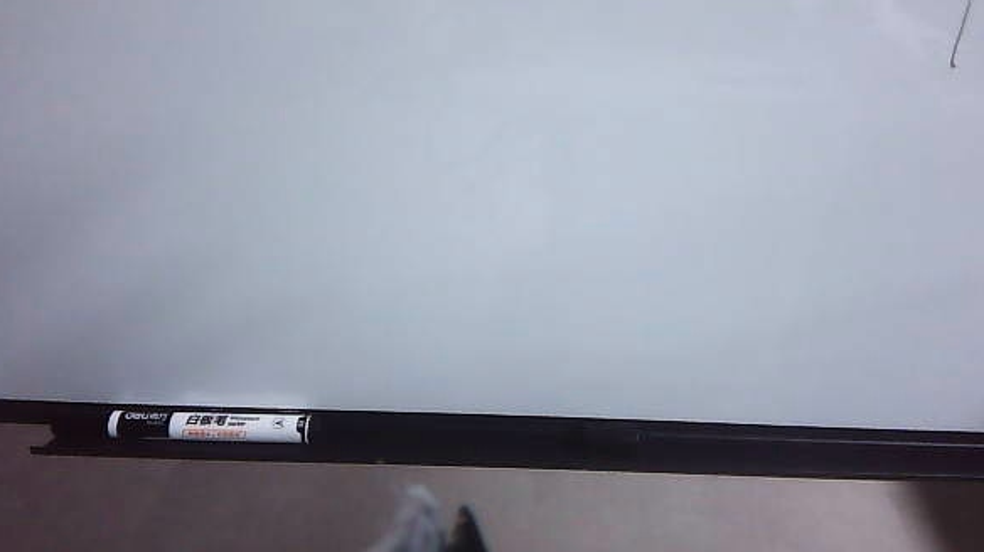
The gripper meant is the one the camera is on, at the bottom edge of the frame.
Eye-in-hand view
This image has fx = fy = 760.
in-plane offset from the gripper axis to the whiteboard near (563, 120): Right by 3.0 centimeters, down by 5.8 centimeters.
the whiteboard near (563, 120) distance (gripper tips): 30.6 centimeters.
